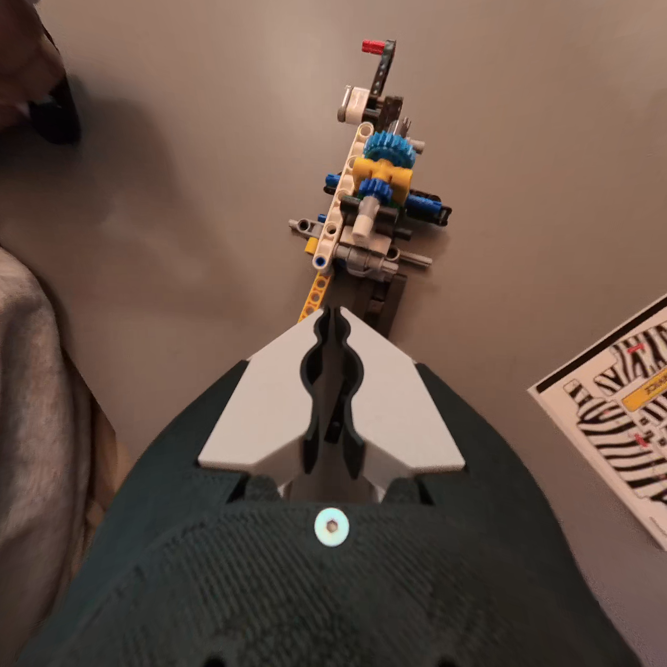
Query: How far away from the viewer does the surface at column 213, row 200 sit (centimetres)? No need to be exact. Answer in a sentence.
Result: The surface at column 213, row 200 has a depth from the camera of 18 centimetres.
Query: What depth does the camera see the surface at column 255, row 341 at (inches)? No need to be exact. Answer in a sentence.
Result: Seen from the camera, the surface at column 255, row 341 lies at a depth of 7 inches.
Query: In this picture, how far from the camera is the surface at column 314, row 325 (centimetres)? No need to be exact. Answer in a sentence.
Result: The camera sees the surface at column 314, row 325 at a depth of 11 centimetres.
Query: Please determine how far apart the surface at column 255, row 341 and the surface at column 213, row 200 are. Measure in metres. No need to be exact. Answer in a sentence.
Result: The estimated distance from the surface at column 213, row 200 to the surface at column 255, row 341 is 0.10 metres.
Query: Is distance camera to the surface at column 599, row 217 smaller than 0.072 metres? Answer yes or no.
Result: No
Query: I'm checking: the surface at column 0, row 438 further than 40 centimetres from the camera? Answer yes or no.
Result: No
